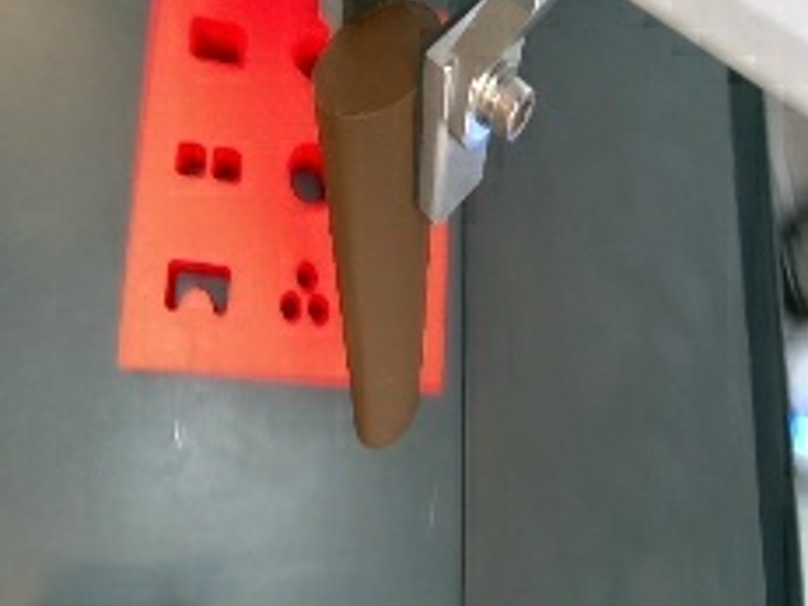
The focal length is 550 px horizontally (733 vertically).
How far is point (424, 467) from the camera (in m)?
0.455
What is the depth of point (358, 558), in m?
0.431
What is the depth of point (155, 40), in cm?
38.7
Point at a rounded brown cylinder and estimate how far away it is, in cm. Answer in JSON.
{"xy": [369, 78], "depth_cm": 12.6}
